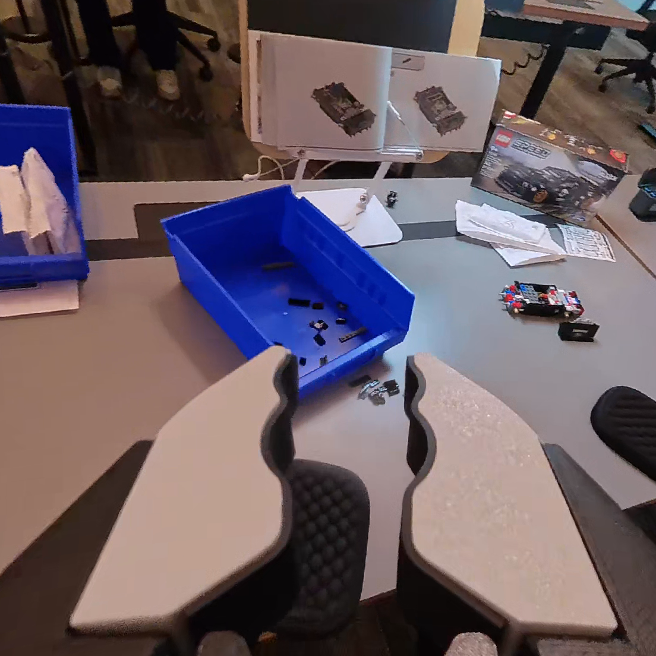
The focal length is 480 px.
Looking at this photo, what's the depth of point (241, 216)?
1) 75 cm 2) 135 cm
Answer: 1)
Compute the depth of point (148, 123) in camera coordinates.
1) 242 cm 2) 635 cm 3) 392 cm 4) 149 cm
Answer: 1)
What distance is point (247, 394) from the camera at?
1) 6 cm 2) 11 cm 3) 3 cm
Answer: 2)
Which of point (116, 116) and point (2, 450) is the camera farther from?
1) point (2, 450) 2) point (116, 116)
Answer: 2)
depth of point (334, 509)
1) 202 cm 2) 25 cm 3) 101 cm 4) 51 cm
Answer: 4)
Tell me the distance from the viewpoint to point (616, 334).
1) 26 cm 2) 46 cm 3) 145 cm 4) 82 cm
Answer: 4)
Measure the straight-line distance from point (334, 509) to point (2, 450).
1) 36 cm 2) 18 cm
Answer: 1)
